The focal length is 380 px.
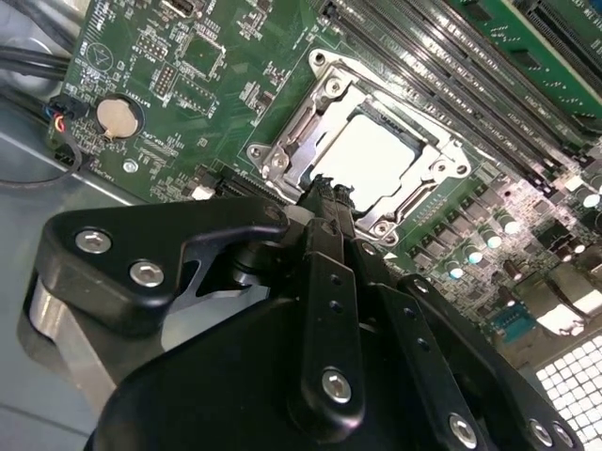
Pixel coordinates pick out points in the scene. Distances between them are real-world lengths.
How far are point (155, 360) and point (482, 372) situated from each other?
0.08 meters

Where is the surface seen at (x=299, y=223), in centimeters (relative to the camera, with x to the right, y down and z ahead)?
(0.0, 0.0, 12.5)

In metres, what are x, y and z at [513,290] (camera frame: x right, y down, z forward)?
(0.138, 0.043, 0.239)

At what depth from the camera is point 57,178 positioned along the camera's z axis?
0.18 m

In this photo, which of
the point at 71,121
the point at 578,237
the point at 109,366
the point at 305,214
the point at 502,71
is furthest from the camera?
the point at 578,237

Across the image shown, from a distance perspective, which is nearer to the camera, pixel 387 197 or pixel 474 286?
pixel 387 197

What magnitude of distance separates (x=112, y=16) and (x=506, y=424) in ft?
0.67

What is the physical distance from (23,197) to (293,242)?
0.14 metres

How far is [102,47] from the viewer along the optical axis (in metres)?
0.17

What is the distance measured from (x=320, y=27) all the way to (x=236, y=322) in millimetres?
141

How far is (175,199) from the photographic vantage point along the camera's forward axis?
0.21m

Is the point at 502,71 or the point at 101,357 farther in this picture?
the point at 502,71

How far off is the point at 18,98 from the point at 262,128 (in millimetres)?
135

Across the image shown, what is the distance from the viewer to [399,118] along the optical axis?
17.8 cm

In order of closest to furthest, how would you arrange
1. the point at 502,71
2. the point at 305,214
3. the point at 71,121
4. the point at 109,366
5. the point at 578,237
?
the point at 109,366
the point at 305,214
the point at 502,71
the point at 71,121
the point at 578,237

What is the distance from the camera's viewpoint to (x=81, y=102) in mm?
184

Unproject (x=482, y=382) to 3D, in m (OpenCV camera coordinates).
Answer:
(0.045, 0.039, 0.091)

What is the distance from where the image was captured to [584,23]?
16.0 cm

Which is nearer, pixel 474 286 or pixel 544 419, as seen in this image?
pixel 544 419

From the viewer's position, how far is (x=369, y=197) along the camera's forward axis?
20.0cm

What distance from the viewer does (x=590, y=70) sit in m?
0.16

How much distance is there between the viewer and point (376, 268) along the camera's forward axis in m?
0.12

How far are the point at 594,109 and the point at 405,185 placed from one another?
8.4 centimetres
